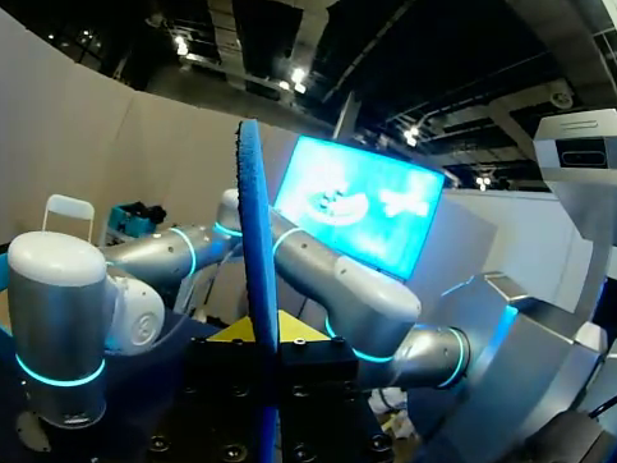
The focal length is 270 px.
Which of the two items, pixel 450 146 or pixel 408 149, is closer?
pixel 450 146

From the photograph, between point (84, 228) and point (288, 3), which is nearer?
point (84, 228)

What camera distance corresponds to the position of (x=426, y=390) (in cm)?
47.2

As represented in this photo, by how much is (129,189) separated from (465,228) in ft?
10.897

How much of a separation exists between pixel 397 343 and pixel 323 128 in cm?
707.0

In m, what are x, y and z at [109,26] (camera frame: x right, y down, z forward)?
(-4.244, -4.501, 3.384)

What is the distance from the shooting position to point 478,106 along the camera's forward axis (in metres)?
4.247

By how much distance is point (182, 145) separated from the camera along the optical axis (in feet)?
7.308

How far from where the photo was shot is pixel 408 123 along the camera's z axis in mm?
5981

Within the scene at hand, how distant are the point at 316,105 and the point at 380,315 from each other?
7049 mm

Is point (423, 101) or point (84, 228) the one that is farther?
point (423, 101)

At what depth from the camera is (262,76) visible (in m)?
5.773

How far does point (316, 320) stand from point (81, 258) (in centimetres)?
231.2

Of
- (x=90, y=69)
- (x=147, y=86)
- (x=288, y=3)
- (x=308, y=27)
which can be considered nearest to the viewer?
(x=90, y=69)

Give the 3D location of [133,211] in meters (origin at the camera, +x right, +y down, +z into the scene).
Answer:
(-1.266, -0.125, 1.668)

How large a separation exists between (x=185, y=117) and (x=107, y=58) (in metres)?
4.617

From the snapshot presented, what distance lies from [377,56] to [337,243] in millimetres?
4191

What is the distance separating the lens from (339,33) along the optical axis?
380.4 centimetres

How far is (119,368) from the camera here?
1.804 ft

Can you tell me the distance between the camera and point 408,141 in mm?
6440

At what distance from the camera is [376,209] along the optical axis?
1.610 metres

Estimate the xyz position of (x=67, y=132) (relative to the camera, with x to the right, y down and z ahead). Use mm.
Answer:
(-2165, -866, 1588)

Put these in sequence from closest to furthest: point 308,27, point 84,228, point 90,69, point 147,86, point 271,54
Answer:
point 90,69, point 84,228, point 308,27, point 271,54, point 147,86
